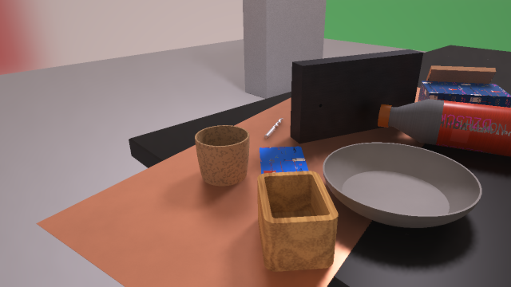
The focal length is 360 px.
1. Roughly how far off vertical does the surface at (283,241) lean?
0°
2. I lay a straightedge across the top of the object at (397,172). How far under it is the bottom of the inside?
26 mm
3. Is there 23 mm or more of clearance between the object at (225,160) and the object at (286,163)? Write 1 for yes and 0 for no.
0
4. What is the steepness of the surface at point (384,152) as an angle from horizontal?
59°
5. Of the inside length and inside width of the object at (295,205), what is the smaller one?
42 mm
